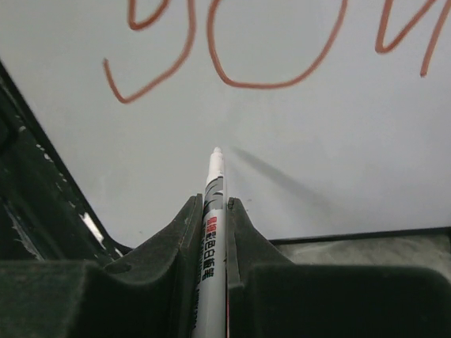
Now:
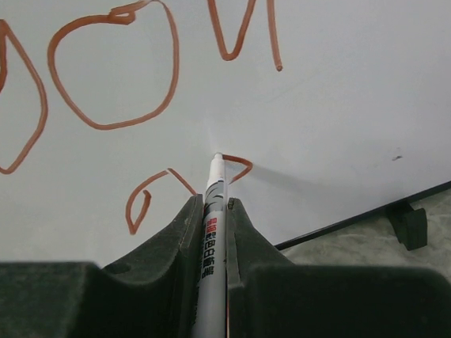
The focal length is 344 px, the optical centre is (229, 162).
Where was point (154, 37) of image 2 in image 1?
[320, 11]
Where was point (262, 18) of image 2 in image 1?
[430, 22]
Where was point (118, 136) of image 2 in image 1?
[246, 95]
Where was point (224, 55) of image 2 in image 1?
[377, 47]
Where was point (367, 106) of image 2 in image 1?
out of view
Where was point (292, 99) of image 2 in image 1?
[425, 105]
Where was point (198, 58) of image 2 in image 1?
[353, 43]
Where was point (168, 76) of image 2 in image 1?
[317, 52]
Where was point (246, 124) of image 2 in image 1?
[371, 117]
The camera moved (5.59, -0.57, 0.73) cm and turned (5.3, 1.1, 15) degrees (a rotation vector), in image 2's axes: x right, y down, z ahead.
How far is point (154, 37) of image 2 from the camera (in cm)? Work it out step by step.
Match in image 1: (320, 11)
Lens distortion: small
Without the rotation = (320, 11) rotated by (-5.3, -1.1, -15) degrees = (273, 31)
Disparity in x = 273 - 154 = 119 px
Pixels from centre = 273 - 229 = 44 px
Depth = (focal length * move right - pixels from centre * move ahead) / disparity = (344 * 5.59 - 44 * 0.73) / 119 = (1922.96 - 32.12) / 119 = 1890.84 / 119 = 15.9 cm
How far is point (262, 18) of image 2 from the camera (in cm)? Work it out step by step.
Match in image 1: (430, 22)
Lens distortion: small
Without the rotation = (430, 22) rotated by (-5.3, -1.1, -15) degrees = (377, 15)
Disparity in x = 377 - 262 = 115 px
Pixels from centre = 377 - 229 = 148 px
Depth = (focal length * move right - pixels from centre * move ahead) / disparity = (344 * 5.59 - 148 * 0.73) / 115 = (1922.96 - 108.04) / 115 = 1814.92 / 115 = 15.8 cm
